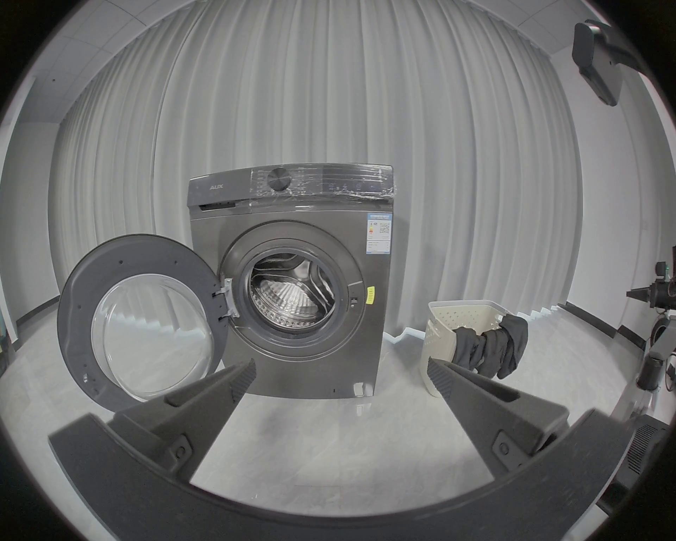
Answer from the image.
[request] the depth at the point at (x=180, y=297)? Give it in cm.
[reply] The camera is 36.0 centimeters from the point at (x=180, y=297).
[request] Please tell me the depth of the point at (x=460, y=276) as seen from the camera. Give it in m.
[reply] I'd estimate 1.003 meters.
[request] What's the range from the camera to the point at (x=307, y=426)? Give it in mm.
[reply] Around 561 millimeters.
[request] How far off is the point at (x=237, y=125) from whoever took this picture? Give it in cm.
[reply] Approximately 74.8 centimeters.
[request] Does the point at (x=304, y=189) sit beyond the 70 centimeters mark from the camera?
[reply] No
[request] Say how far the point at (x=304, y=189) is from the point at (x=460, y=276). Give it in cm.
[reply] Around 104.5 centimeters.
